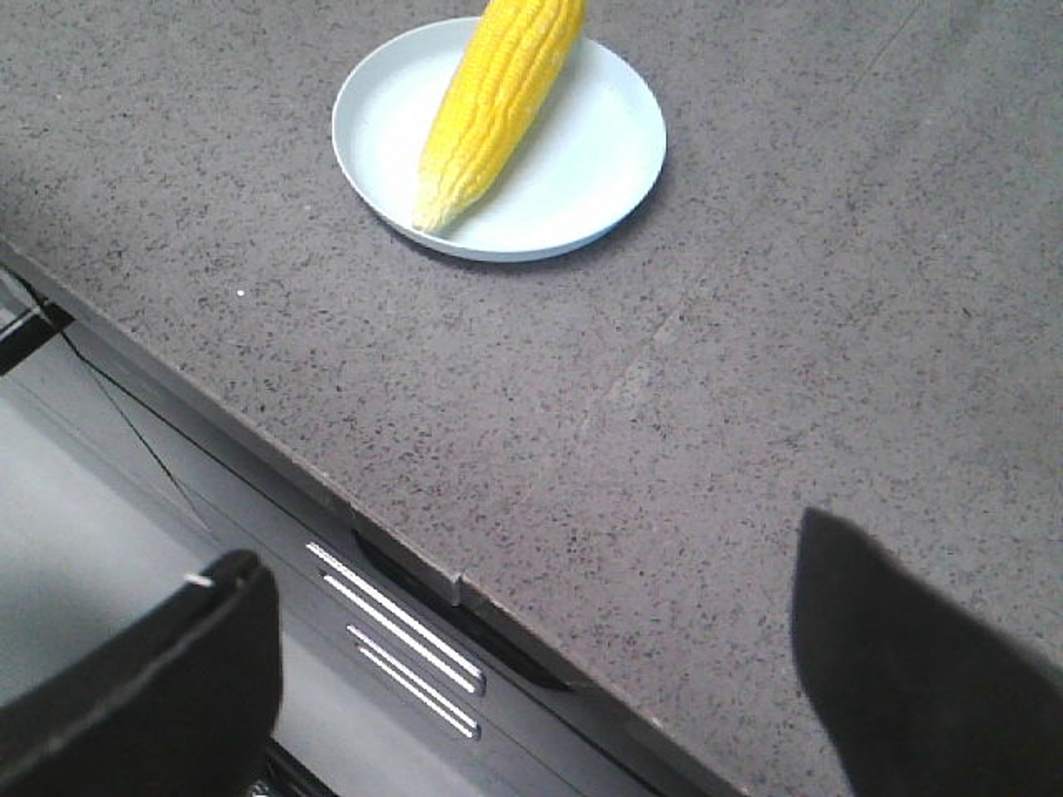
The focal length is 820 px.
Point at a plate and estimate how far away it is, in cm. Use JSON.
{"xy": [588, 158], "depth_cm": 46.6}
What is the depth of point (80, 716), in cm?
7.4
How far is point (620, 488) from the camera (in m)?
0.366
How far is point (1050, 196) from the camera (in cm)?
47.8
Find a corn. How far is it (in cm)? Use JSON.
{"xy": [522, 40], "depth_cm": 43.5}
